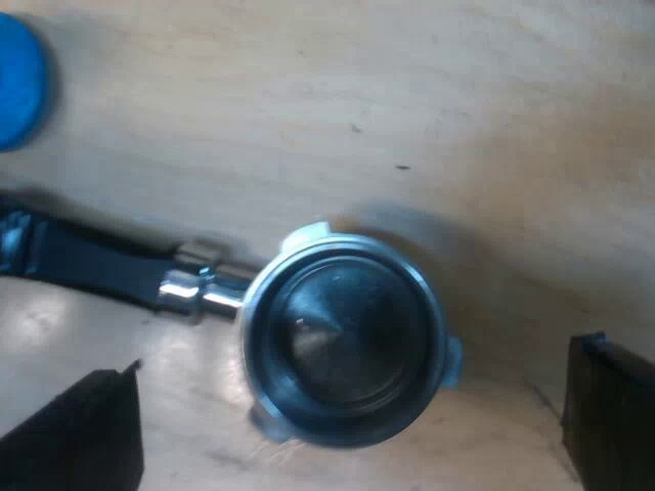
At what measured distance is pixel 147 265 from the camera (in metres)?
0.202

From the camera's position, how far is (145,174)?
221mm

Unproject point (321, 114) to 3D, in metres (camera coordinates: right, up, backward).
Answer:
(-0.005, 0.049, -0.212)

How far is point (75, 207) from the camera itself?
225 mm

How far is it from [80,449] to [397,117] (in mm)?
156

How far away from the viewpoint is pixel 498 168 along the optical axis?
8.03 inches

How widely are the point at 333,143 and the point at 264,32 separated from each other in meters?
0.045

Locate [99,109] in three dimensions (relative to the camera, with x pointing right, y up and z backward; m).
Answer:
(-0.084, 0.052, -0.224)

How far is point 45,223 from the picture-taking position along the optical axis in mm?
206

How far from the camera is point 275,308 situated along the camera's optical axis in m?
0.190

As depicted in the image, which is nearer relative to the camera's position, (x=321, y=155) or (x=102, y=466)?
(x=102, y=466)

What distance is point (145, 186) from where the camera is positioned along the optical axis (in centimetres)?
22.1

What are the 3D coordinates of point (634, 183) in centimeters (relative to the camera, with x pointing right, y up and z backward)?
(9.3, 2.3, -19.8)

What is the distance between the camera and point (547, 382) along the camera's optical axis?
0.202m

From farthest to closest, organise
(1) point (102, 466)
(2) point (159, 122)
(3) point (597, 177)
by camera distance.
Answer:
1. (2) point (159, 122)
2. (3) point (597, 177)
3. (1) point (102, 466)

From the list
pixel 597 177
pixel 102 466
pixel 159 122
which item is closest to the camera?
pixel 102 466

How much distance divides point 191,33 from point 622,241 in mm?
160

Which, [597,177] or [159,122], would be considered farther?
[159,122]

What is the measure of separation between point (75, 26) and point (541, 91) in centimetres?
16.4

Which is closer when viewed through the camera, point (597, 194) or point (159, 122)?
point (597, 194)

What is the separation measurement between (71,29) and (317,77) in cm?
9.2

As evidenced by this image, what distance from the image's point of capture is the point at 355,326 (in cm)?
19.3

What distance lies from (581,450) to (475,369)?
3.94 inches
